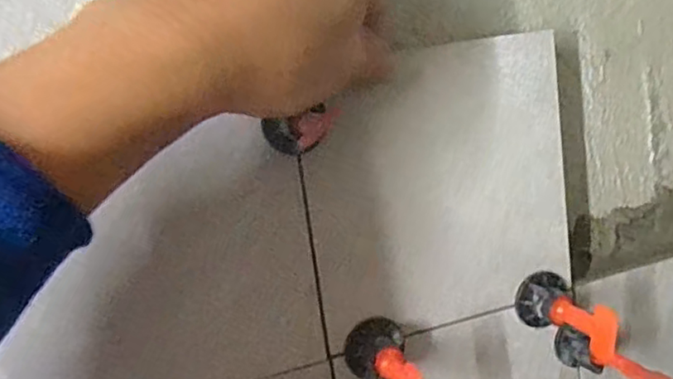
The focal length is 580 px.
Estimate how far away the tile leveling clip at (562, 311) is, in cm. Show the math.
Endpoints: (516, 291), (616, 348)
Physical span: about 6.1 cm
Span in the image = sqrt((616 - 516)^2 + (348 - 291)^2) = 115 px
Distance from the camera = focal length * physical span / span in the image = 580 * 6.1 / 115 = 30.8 cm
